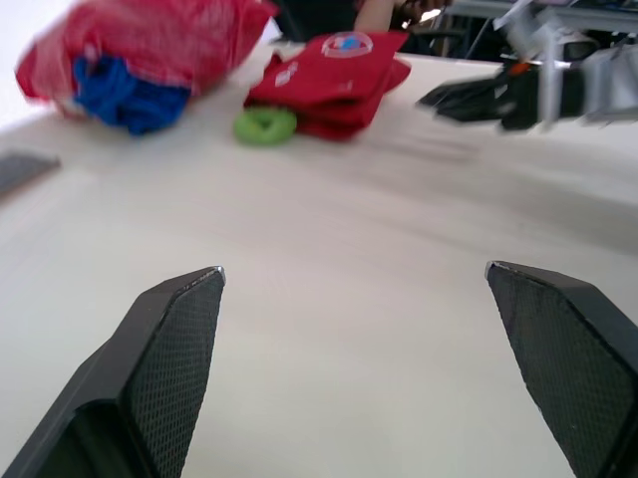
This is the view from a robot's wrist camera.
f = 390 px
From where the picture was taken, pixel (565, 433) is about 71 mm away.
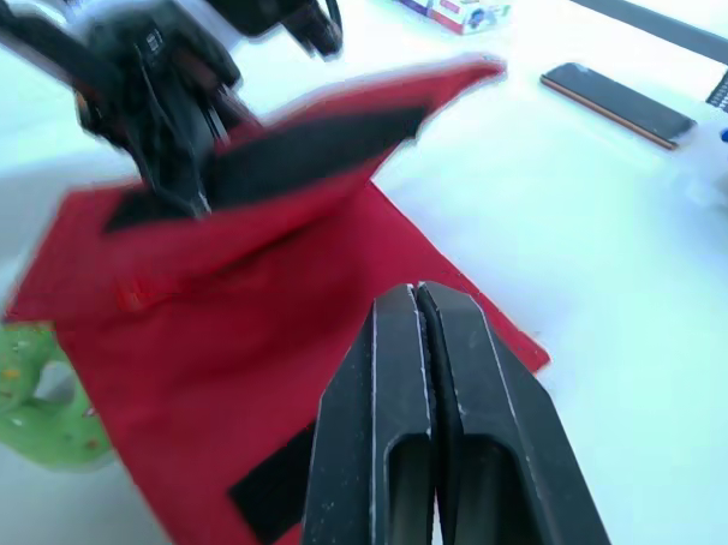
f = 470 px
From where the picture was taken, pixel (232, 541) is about 168 mm away.
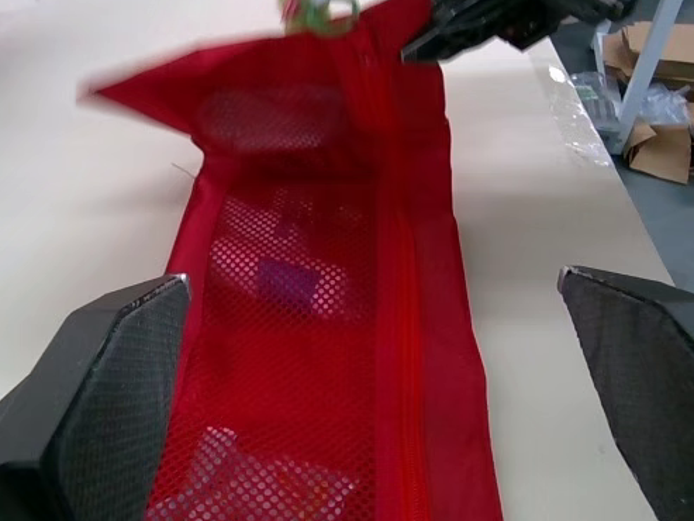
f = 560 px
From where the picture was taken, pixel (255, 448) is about 244 mm away.
